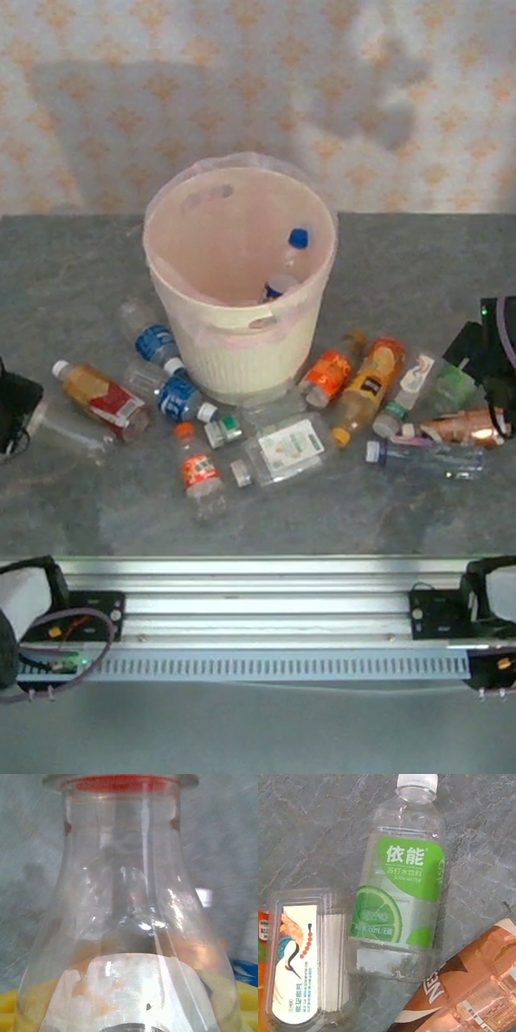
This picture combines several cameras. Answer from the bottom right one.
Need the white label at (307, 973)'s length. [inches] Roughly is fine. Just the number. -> 3
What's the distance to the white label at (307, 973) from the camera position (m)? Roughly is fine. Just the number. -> 0.23
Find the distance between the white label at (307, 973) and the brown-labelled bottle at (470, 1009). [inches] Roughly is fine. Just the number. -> 4
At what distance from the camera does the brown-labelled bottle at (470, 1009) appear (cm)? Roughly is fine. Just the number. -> 21
